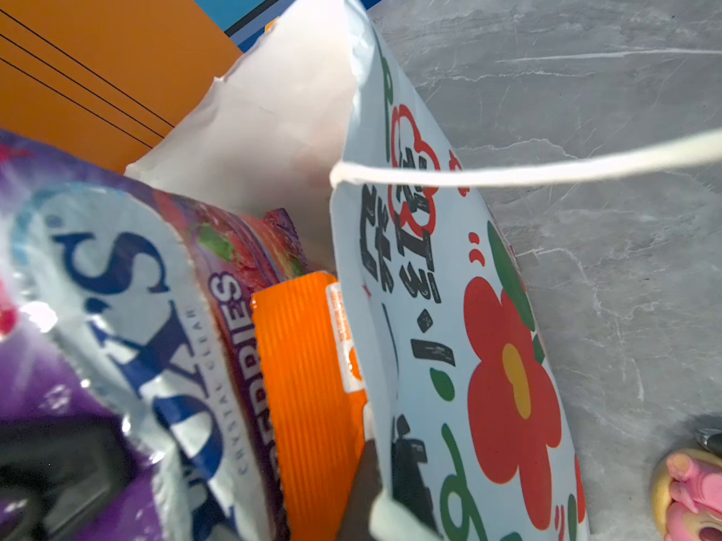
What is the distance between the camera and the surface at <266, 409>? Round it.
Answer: Depth: 10 cm.
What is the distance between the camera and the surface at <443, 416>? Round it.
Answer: Depth: 12 cm.
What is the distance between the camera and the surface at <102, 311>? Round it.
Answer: Depth: 8 cm.
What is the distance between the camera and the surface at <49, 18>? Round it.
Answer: Depth: 50 cm.
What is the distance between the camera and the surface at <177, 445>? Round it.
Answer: Depth: 8 cm.
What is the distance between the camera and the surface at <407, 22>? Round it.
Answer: Depth: 47 cm.
